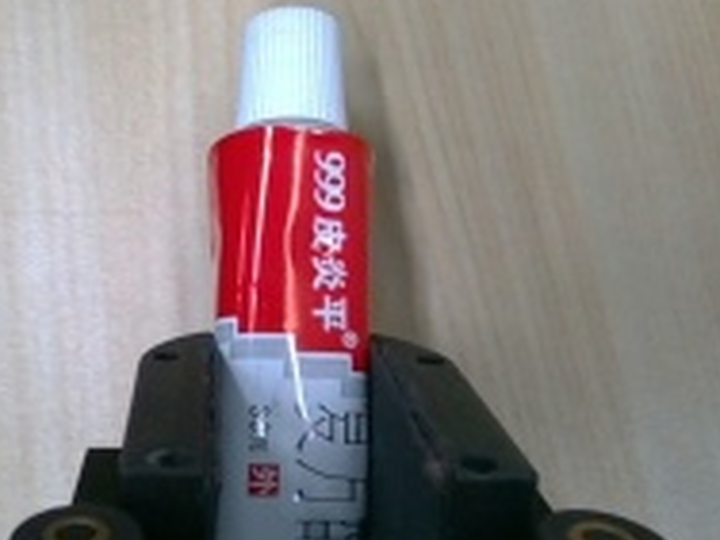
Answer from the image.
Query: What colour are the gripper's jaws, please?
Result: Black
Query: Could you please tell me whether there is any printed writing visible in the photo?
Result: Yes, there is.
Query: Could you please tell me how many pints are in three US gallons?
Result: There are 24 US pints in three US gallons.
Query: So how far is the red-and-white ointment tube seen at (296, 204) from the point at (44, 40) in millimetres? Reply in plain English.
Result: As the crow flies, the red-and-white ointment tube seen at (296, 204) to the point at (44, 40) is 77 mm.
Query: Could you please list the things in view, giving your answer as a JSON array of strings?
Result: ["ointment tube with a screw cap", "gripper jaws", "wood-grain surface"]
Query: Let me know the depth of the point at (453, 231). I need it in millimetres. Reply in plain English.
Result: The image puts the point at (453, 231) at a depth of 131 mm.
